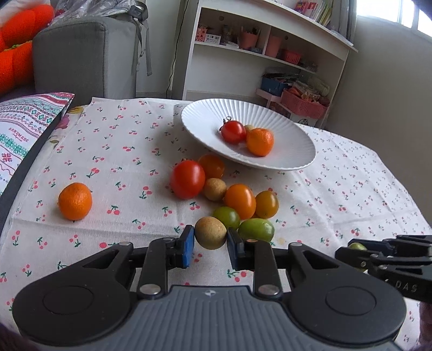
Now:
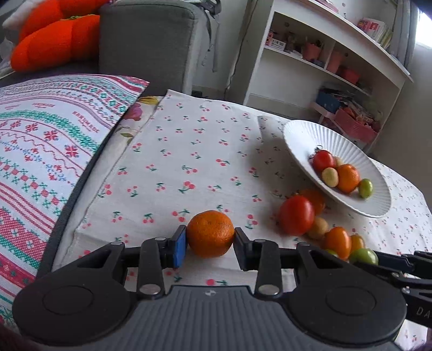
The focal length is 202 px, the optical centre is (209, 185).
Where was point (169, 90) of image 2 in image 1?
[93, 98]
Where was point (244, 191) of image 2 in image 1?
[143, 168]
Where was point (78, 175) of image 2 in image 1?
[11, 174]
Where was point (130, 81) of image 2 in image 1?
[58, 96]
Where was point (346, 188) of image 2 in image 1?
[256, 151]
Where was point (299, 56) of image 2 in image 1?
[235, 46]
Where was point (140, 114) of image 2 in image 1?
[67, 123]
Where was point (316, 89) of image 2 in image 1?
[259, 76]
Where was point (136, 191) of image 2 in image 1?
[55, 182]
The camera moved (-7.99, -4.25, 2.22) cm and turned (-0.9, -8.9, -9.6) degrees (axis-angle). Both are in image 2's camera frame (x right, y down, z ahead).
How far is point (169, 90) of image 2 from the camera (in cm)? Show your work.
Match in image 1: (93, 98)
Lens distortion: too large to triangulate
Depth by eye ≈ 35.2 cm
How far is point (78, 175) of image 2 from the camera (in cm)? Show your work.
Match in image 1: (11, 174)
Lens distortion: too large to triangulate
Depth by eye ≈ 15.7 cm
